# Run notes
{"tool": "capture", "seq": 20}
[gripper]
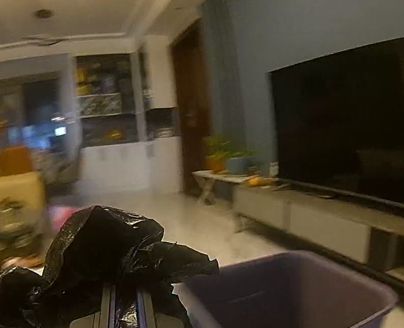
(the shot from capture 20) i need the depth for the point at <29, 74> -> Approximately 4.35 m
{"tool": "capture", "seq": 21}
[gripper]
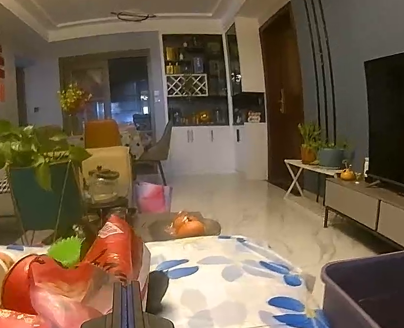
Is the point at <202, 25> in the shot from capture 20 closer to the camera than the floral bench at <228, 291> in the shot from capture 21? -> No
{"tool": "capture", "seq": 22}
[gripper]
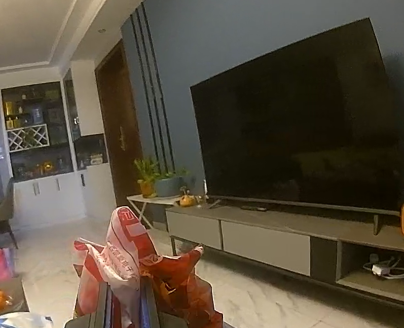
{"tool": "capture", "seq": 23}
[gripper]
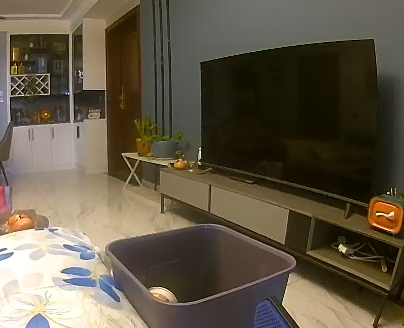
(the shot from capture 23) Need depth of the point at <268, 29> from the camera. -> Approximately 2.07 m
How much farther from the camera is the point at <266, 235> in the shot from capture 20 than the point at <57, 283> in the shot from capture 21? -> 2.26 m
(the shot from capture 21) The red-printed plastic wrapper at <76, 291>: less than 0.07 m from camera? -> No
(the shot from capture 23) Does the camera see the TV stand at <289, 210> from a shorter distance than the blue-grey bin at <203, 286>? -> No
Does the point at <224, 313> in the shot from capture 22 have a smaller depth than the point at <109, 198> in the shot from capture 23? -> Yes
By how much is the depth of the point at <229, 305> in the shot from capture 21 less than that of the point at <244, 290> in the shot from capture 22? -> 1.31 m
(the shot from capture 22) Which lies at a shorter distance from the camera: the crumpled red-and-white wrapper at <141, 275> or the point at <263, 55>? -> The crumpled red-and-white wrapper at <141, 275>
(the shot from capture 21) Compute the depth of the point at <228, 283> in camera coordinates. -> Approximately 0.34 m
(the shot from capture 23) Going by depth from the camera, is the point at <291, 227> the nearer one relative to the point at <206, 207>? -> Yes
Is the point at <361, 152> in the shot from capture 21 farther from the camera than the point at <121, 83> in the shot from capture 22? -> No
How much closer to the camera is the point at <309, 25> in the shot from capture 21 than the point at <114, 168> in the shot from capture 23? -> 1.35 m
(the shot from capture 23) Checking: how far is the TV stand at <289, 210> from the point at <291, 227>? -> Approximately 0.09 m
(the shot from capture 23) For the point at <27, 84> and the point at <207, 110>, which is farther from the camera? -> The point at <27, 84>
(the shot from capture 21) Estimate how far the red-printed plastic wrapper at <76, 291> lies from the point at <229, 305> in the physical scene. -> Approximately 0.20 m
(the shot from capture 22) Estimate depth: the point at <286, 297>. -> Approximately 1.47 m
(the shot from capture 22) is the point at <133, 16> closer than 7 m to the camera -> Yes
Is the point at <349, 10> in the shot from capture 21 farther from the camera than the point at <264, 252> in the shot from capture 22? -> Yes
